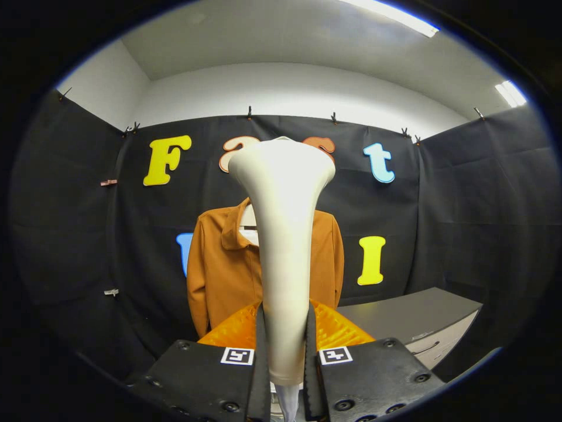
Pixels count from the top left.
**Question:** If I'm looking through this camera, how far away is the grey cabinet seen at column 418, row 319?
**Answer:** approximately 0.388 meters

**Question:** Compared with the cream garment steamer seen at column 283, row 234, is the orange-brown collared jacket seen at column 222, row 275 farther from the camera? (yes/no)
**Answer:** yes

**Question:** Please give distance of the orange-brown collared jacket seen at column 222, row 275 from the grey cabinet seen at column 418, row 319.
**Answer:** approximately 0.627 meters

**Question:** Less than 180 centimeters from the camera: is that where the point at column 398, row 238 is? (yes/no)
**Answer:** yes

